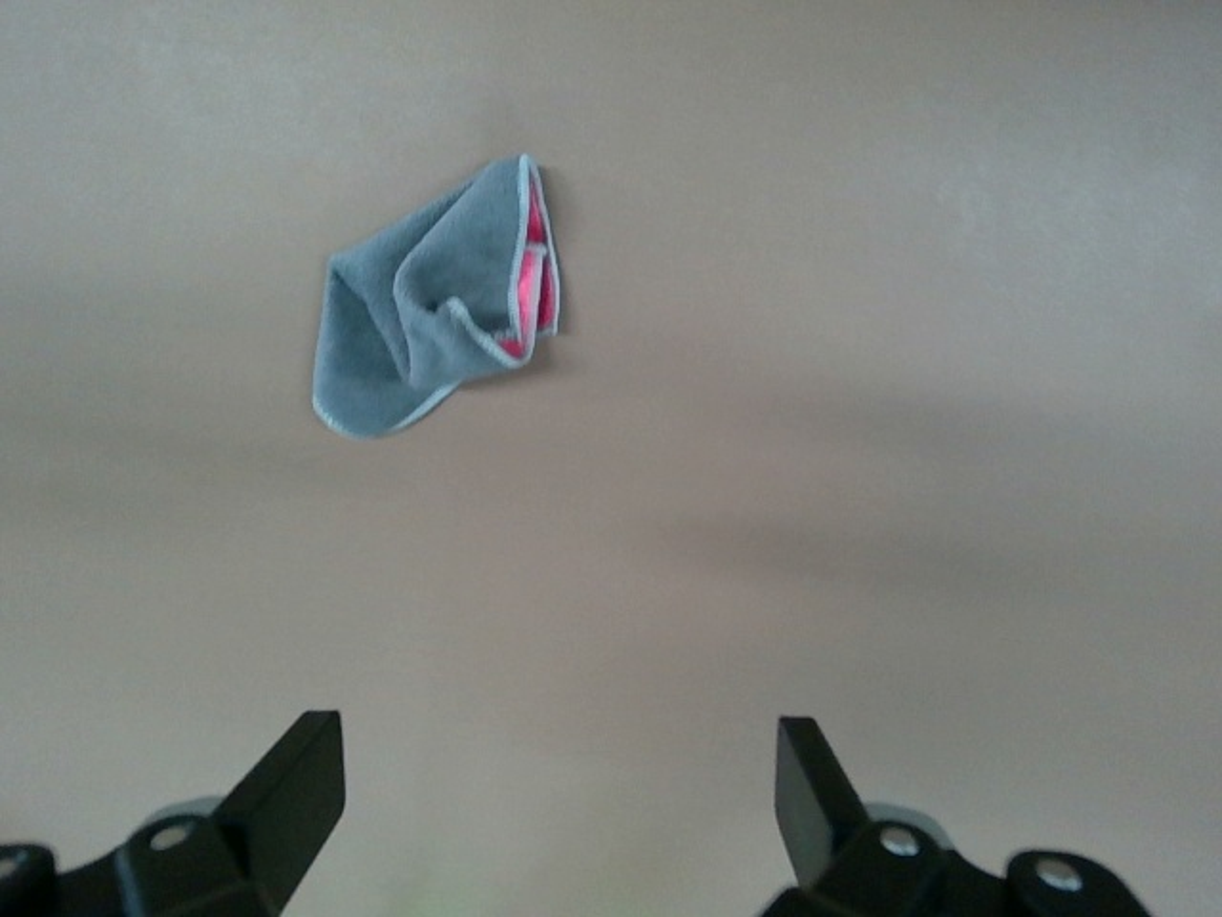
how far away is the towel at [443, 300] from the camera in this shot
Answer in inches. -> 17 in
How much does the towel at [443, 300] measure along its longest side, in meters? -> 0.17 m
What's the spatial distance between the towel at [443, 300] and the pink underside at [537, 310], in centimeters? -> 6 cm
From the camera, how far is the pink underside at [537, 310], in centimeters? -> 45 cm
